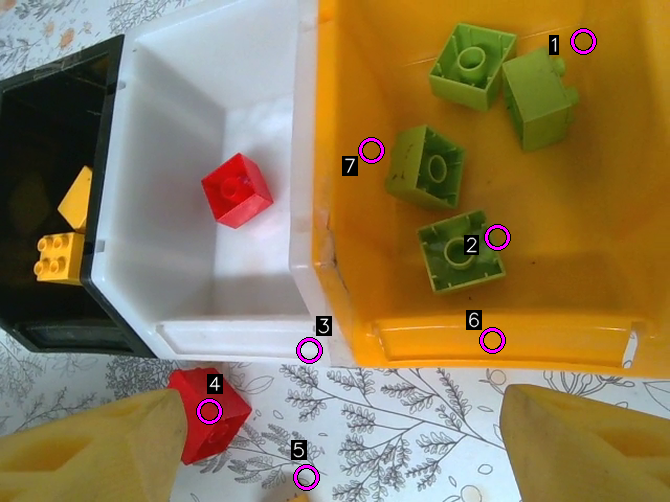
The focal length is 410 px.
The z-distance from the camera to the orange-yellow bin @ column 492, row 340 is 15.8 cm.
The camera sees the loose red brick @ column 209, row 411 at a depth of 21.3 cm.
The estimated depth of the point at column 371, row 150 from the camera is 19.0 cm.
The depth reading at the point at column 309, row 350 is 19.4 cm.
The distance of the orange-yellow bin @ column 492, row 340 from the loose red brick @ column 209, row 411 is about 14.7 cm.
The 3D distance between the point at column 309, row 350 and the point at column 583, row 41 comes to 19.8 cm.
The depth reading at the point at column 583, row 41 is 19.4 cm.
